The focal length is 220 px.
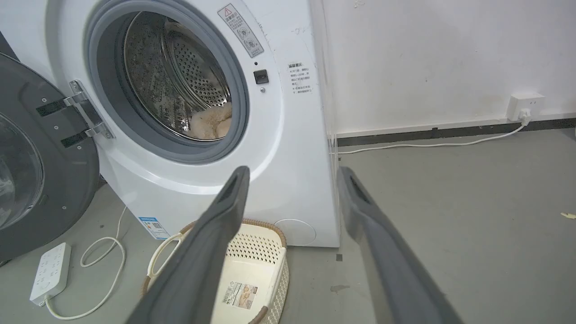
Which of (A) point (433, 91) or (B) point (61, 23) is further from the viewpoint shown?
(A) point (433, 91)

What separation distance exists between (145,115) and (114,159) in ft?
0.430

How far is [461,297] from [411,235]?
0.558 ft

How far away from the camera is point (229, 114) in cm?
62.6

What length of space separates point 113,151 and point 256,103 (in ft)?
1.333

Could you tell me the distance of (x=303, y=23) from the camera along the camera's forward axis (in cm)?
30.0

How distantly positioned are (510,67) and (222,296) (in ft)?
3.759

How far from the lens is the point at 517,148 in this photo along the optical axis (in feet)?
2.485

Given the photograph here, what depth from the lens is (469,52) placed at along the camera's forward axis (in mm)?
711

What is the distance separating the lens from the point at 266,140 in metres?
0.442

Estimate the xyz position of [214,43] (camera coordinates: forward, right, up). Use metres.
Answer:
(0.351, -0.113, 0.186)

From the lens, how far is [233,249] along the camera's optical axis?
635mm

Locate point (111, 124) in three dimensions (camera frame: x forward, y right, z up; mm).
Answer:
(503, -402, 81)

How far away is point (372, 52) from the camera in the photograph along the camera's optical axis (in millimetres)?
772

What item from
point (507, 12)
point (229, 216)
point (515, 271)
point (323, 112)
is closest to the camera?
point (229, 216)

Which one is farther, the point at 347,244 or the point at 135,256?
the point at 135,256

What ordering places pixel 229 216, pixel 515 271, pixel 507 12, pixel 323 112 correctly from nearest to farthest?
pixel 229 216 < pixel 323 112 < pixel 515 271 < pixel 507 12

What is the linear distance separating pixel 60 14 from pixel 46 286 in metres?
0.811

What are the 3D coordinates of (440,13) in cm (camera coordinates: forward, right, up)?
(66.8, 48.8, 45.8)

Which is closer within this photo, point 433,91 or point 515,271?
point 515,271

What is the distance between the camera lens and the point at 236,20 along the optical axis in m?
0.330

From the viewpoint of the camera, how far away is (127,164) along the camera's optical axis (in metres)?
0.551

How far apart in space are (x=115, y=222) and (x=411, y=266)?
1172mm
